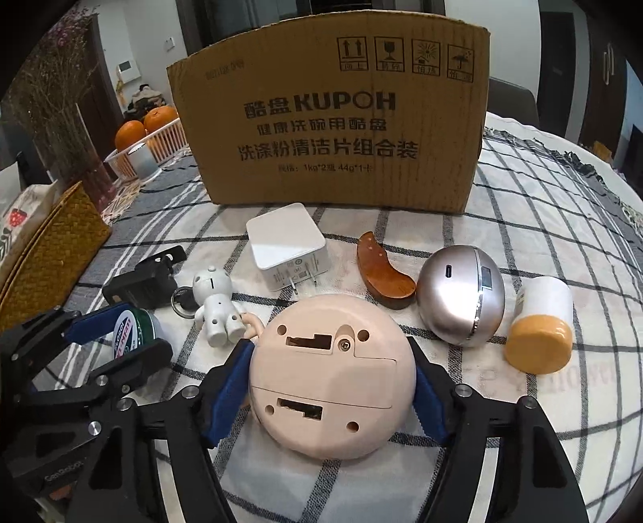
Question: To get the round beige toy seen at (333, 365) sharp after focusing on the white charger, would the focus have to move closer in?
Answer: Yes.

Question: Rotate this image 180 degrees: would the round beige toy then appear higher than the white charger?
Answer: Yes.

